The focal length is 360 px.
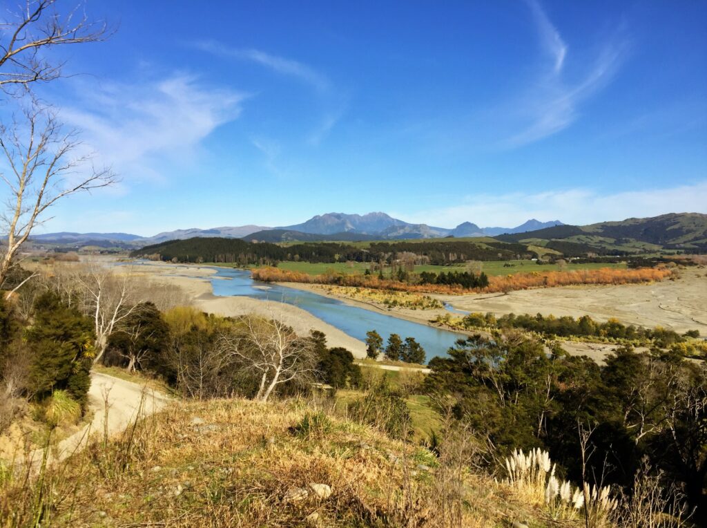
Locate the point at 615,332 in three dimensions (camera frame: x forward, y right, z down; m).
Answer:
(48.00, 34.85, 9.05)

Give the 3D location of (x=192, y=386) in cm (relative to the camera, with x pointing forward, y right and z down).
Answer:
(1866, -830, 634)

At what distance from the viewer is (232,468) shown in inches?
164

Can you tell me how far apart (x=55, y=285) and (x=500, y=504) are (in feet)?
145

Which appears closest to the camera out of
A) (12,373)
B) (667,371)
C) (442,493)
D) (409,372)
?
(442,493)

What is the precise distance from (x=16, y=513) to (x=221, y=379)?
18.5 metres

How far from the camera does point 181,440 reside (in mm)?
5188

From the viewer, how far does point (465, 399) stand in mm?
15703

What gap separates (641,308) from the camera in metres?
65.2

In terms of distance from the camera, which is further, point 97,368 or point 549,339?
point 549,339

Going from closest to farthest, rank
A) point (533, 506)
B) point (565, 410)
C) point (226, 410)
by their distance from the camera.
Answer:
point (533, 506)
point (226, 410)
point (565, 410)

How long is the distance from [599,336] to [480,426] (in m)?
45.6

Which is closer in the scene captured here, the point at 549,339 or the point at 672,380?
the point at 672,380

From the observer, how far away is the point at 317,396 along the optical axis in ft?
33.0

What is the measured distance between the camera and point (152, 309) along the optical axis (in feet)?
86.0

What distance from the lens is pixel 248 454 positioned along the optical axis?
4605mm

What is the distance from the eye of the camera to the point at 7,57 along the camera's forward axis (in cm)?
511

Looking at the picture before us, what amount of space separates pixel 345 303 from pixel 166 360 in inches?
2118

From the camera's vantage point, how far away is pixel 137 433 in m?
5.09

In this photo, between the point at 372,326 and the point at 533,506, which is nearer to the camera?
the point at 533,506

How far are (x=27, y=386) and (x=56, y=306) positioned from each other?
506 cm

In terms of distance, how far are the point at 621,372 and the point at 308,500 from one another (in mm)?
20541

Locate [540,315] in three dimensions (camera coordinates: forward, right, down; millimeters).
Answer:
(54938, 28431, 7830)
